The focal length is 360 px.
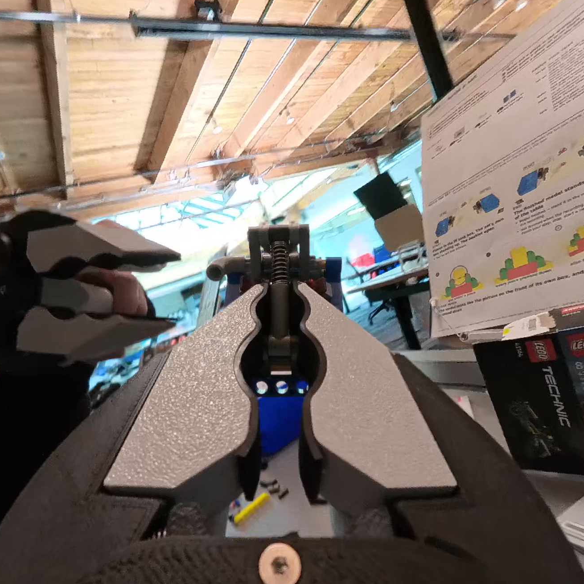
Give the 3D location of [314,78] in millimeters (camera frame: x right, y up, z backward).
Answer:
(291, 2864, -5111)

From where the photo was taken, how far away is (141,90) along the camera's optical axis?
12.790 ft

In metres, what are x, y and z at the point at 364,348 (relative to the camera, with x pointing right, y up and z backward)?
(0.019, -0.016, -0.096)

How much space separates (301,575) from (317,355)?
5.3 cm

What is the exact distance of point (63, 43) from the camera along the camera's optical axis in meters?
2.645

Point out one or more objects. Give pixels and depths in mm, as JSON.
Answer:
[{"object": "propped printed sheet", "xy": [546, 176], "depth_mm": 466}]

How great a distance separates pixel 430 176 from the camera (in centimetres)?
64.0

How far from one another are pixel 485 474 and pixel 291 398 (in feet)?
1.902

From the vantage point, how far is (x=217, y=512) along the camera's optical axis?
0.231 feet

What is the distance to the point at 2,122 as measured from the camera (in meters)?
3.516

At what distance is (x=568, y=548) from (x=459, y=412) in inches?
1.10

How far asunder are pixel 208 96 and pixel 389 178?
341.3cm

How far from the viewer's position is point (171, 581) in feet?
0.147

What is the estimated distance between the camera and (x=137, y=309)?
0.269 metres

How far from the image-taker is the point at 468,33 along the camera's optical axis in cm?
467.5
